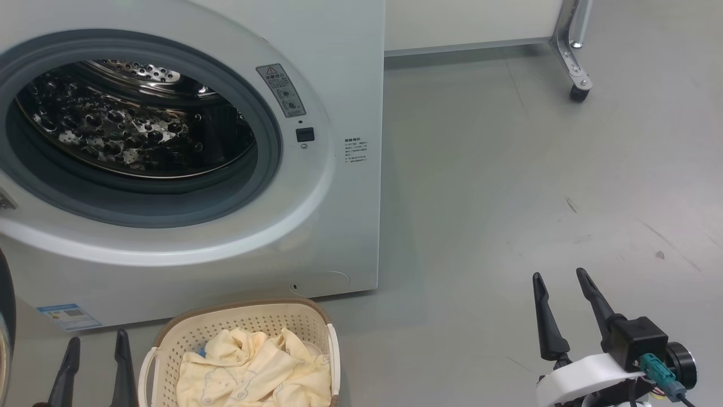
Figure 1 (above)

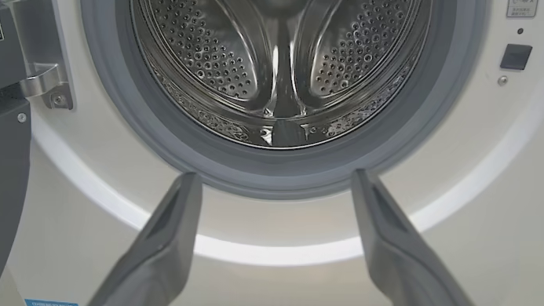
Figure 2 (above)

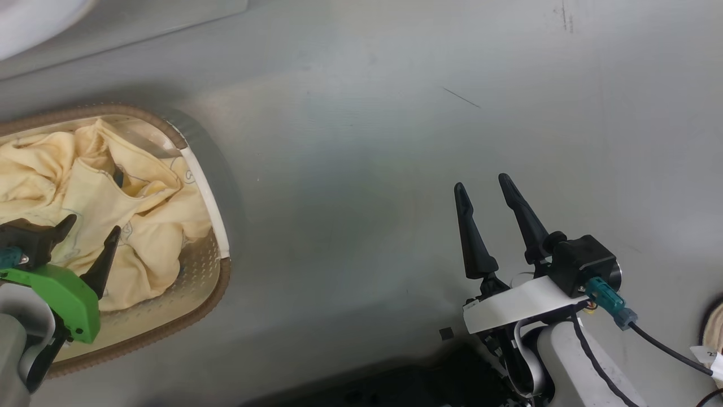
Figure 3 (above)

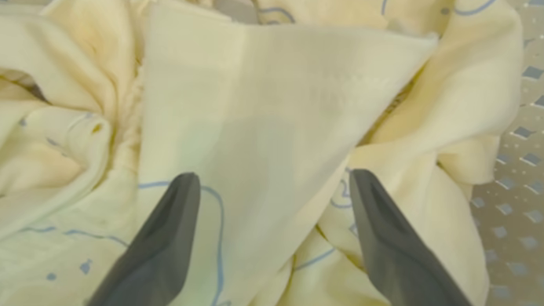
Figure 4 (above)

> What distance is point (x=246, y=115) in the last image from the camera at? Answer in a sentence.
By my estimate, point (x=246, y=115) in the last image is 10.4 cm from the camera.
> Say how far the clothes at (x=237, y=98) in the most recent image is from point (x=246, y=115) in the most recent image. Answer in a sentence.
A straight line from the clothes at (x=237, y=98) in the most recent image to point (x=246, y=115) in the most recent image would be 0.6 cm long.
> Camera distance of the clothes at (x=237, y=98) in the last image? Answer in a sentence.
The estimated depth of the clothes at (x=237, y=98) in the last image from the camera is 10.5 cm.
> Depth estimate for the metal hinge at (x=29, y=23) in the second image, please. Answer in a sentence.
Relative to the camera, the metal hinge at (x=29, y=23) in the second image sits at a depth of 28.5 cm.
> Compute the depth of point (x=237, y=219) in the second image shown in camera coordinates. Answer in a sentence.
Relative to the camera, point (x=237, y=219) in the second image shown sits at a depth of 41.1 cm.
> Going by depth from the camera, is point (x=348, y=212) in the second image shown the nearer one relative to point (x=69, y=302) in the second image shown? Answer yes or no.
Yes
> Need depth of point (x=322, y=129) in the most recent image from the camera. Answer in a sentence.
The camera is separated from point (x=322, y=129) in the most recent image by 9.7 cm.
